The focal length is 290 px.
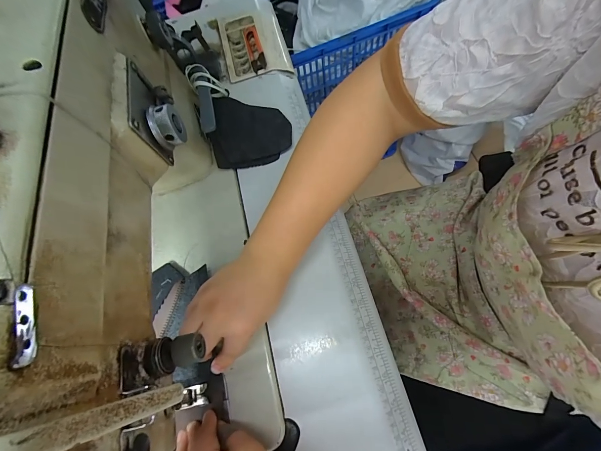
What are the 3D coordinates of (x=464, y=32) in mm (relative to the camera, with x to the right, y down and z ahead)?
(115, -136, 200)

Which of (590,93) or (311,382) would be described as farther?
(311,382)

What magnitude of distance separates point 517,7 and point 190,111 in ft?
1.133

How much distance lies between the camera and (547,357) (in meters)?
0.234

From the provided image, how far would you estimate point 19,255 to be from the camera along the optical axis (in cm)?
12.7

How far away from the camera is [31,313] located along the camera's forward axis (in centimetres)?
11.5

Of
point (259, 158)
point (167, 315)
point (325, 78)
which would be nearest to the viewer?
point (167, 315)

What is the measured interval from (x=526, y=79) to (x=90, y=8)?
32.8 centimetres

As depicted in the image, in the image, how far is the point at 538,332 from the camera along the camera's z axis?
24.6 cm

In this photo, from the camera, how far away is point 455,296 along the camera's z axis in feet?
1.376

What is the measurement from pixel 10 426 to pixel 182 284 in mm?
227

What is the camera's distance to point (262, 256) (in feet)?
0.944

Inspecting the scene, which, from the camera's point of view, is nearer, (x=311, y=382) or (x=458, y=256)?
(x=311, y=382)

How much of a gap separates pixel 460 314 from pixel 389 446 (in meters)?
0.223

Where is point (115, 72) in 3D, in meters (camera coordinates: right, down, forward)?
(-0.151, -0.125, 0.232)

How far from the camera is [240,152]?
1.254ft

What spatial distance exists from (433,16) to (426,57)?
0.030m

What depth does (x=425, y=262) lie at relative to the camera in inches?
17.49

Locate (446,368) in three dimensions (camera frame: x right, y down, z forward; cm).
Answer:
(21.4, 20.9, 41.6)

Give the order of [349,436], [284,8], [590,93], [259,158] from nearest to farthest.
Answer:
[590,93] → [349,436] → [259,158] → [284,8]

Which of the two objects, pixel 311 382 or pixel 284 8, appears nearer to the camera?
pixel 311 382

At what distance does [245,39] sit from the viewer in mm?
477

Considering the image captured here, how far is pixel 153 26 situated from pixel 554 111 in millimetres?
379
